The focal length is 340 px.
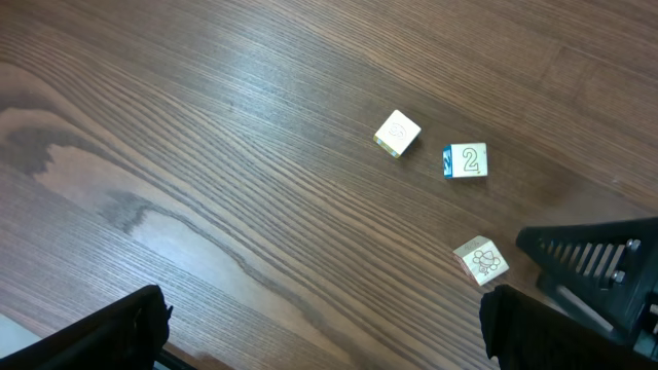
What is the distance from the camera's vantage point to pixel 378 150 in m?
0.33

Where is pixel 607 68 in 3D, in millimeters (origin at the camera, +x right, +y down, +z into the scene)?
(263, -111, 314)

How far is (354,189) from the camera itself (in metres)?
0.33

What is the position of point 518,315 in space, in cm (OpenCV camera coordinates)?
(4.7, 3.2, 8.2)

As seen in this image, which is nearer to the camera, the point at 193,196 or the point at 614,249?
the point at 614,249

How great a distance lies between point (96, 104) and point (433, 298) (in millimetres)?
399

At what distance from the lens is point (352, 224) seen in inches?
12.88

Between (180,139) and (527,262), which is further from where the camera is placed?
(180,139)

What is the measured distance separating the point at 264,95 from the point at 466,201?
0.22 meters

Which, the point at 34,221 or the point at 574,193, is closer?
the point at 574,193

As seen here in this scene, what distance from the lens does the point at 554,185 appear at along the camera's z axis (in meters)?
0.31

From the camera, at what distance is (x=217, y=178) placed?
1.110 ft

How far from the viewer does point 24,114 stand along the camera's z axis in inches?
14.01

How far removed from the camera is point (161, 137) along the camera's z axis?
1.128 feet

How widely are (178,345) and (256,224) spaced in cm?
14.9

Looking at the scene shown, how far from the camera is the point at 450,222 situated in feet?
1.05

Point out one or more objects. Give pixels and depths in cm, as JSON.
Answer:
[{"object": "plain cube", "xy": [398, 132], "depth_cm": 29.6}, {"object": "picture cube", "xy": [482, 260], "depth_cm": 28.8}]

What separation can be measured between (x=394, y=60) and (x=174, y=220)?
27.4 centimetres
